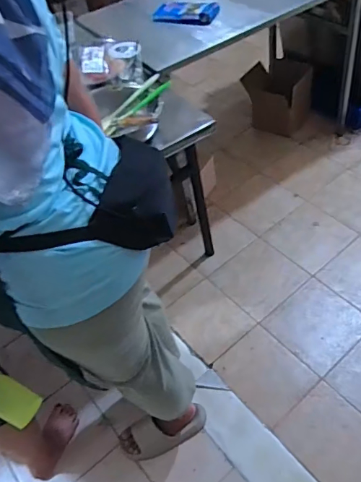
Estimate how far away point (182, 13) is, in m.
1.60
